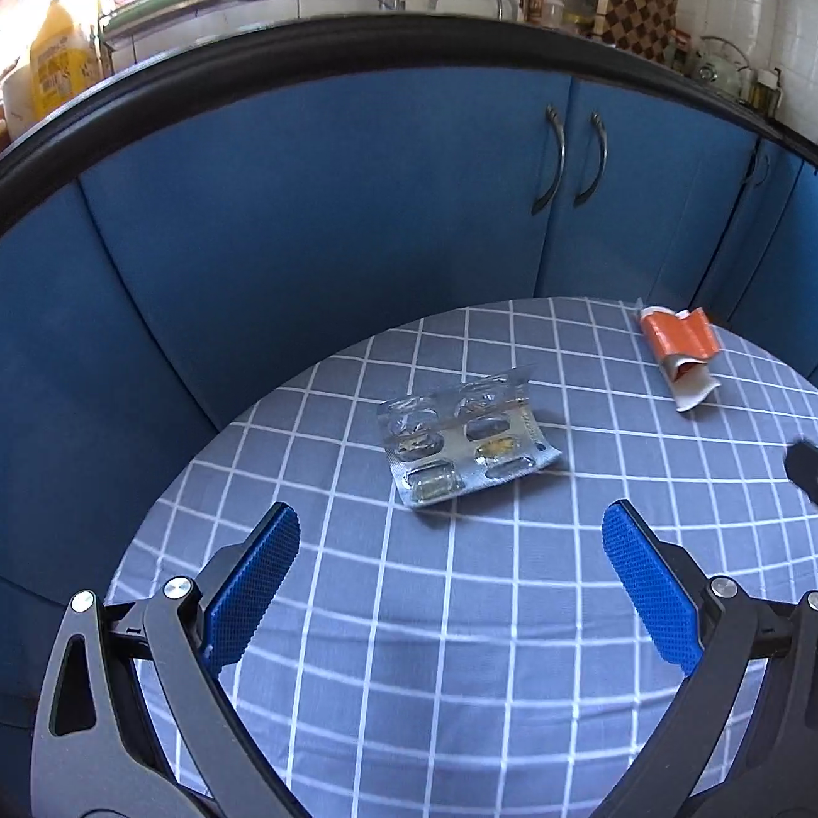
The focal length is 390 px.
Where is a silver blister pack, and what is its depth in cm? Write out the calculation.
Pixel: (464, 441)
Edge pixels: (387, 459), (535, 418)
Span in pixels = √((535 − 387)² + (459 − 418)²) = 154 px
Physical span ≈ 7.1 cm
Depth = focal length × physical span / span in pixels = 390 × 7.1 / 154 = 18.0 cm
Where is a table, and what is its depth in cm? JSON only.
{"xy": [515, 661], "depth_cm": 12.3}
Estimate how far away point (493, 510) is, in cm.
16.1
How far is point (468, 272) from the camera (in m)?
0.345
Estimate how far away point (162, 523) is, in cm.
14.5
